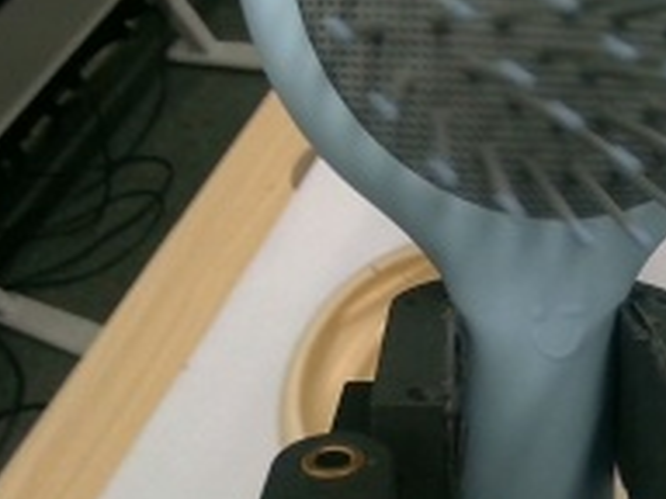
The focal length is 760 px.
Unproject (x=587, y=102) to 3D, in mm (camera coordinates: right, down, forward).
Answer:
(29, -17, 82)

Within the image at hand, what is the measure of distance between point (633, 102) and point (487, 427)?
42 millimetres

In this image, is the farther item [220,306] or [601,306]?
[220,306]

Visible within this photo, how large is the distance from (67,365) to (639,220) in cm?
156.6

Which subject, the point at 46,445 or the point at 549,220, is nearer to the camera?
the point at 549,220

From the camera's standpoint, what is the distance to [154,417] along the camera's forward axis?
0.384 metres

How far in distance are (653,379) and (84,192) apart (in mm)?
1887

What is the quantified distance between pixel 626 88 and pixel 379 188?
31 mm

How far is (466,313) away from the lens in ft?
0.302

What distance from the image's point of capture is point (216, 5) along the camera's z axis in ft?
7.011

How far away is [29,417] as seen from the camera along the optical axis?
1.507m

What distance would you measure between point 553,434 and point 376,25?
0.052 metres

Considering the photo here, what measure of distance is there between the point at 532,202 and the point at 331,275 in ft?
0.975

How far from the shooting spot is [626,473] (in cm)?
8.5

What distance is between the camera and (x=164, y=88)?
1980mm

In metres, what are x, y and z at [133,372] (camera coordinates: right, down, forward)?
(-0.108, 0.069, 0.442)

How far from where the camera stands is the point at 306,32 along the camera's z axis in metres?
0.089

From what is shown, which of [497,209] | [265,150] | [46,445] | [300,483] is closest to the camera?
[300,483]

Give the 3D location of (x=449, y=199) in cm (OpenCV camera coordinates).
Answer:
(1.4, -0.6, 9.0)

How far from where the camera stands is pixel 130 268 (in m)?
1.634

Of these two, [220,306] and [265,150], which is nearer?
[220,306]

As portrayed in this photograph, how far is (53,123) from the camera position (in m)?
2.111

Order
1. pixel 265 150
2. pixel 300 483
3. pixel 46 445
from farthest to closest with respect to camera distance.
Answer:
pixel 265 150
pixel 46 445
pixel 300 483
